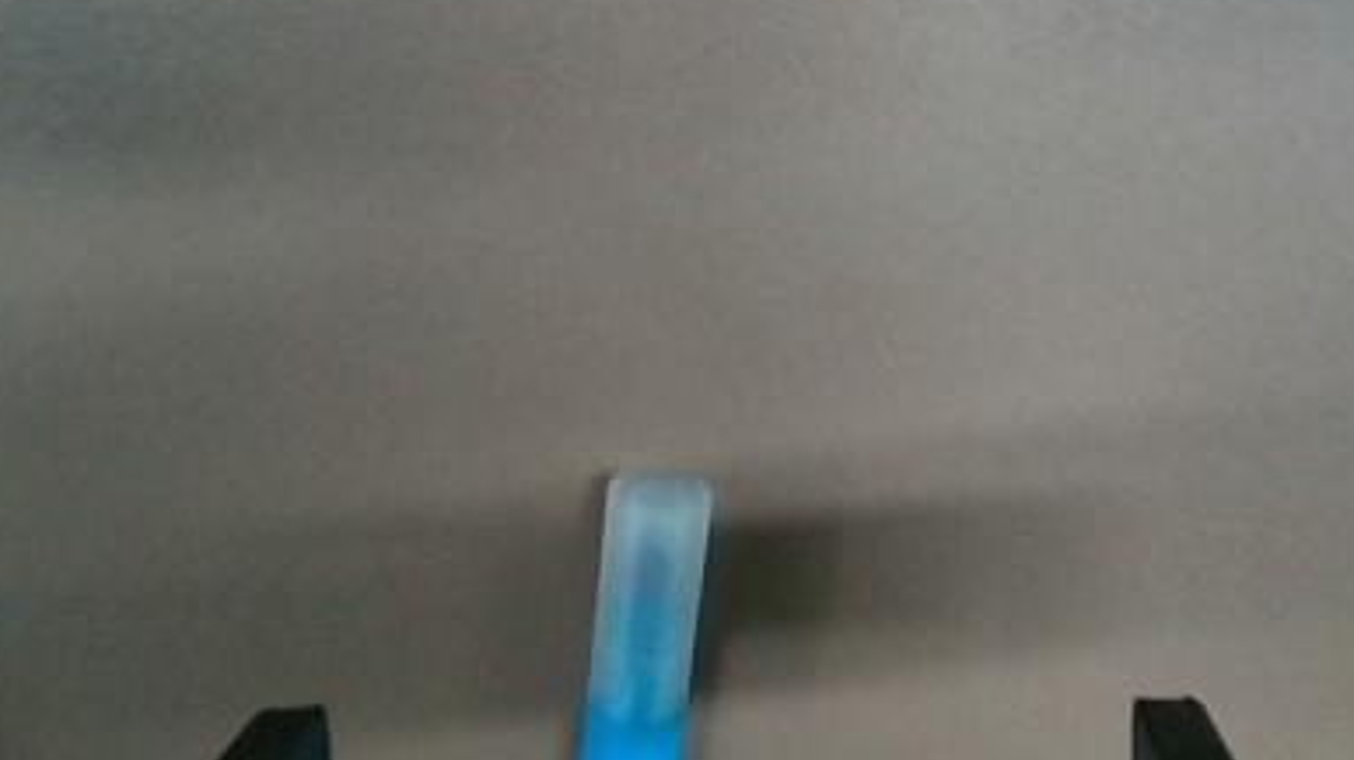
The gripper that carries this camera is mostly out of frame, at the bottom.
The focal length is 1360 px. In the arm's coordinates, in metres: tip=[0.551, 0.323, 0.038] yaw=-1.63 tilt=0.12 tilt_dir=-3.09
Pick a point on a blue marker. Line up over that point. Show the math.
Blue marker: at (656, 516)
Going straight down, the gripper lands at: (745, 566)
Offset right in the picture ~ -0.013 m
Offset up in the picture ~ 0.010 m
Picture right, in the arm's axes = (cos(yaw), sin(yaw)) = (cos(-1.63), sin(-1.63)) = (-0.059, -0.998)
Picture up, in the arm's axes = (-sin(yaw), cos(yaw)) = (0.998, -0.059)
Move = offset right * picture right + offset up * picture up = -0.013 * (-0.059, -0.998) + 0.010 * (0.998, -0.059) = (0.011, 0.012) m
Goal = tip + move = (0.551, 0.323) + (0.011, 0.012) = (0.562, 0.335) m
Length of the move = sqrt(0.011**2 + 0.012**2) = 0.016 m
Lined up to begin with (within 0.02 m)? 0.016 < 0.02, so yes
